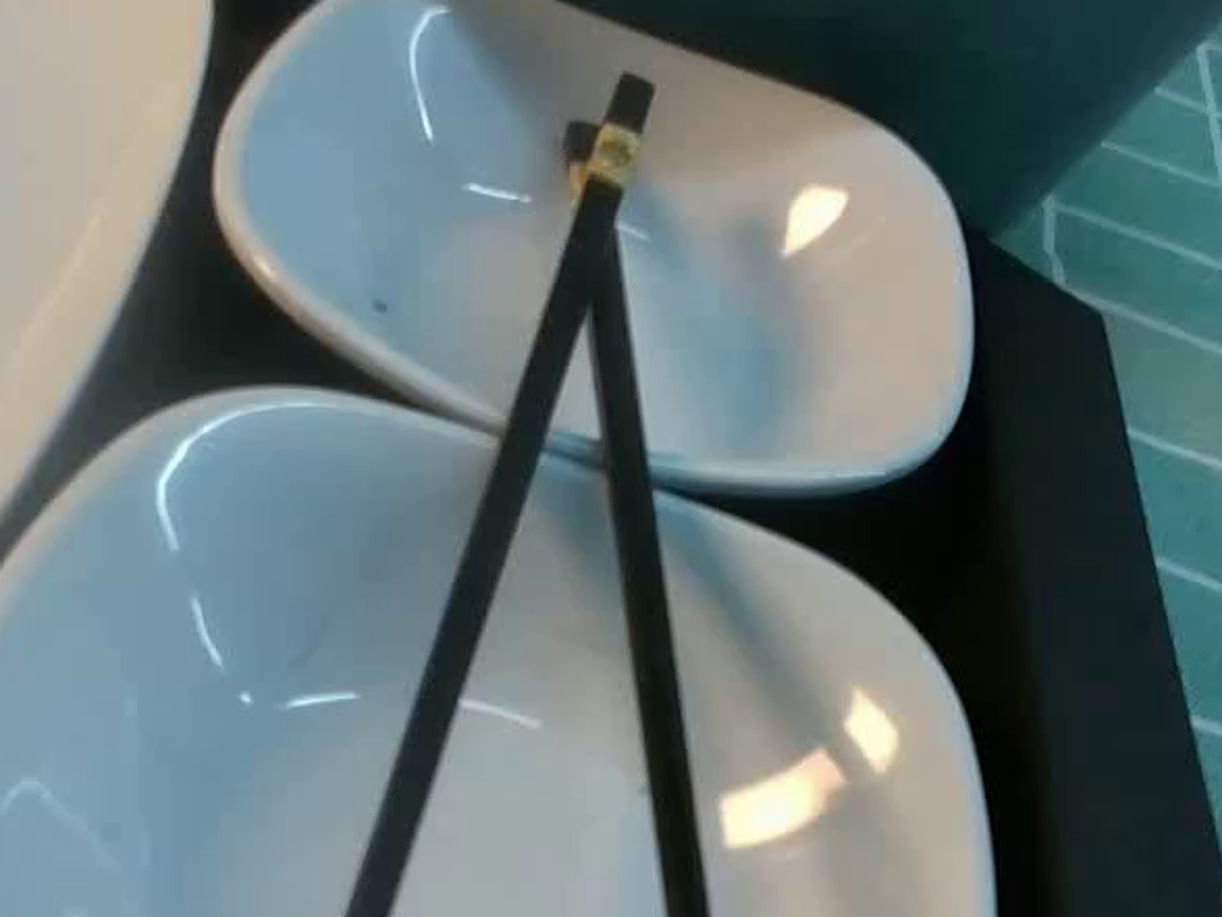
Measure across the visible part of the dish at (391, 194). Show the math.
True size ≈ 12.3 cm
Edges: (230, 109), (965, 376)
Size in pixels = √((965 - 230)² + (376 - 109)²) = 782 px
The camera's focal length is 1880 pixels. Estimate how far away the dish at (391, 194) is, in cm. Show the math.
Distance = focal length · true size / size in pixels = 1880 · 12.3 / 782 = 29.6 cm
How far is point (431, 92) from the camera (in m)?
0.336
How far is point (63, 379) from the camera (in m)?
0.255
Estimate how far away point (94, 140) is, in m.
0.316
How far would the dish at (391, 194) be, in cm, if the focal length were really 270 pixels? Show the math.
Distance = focal length · true size / size in pixels = 270 · 12.3 / 782 = 4.2 cm
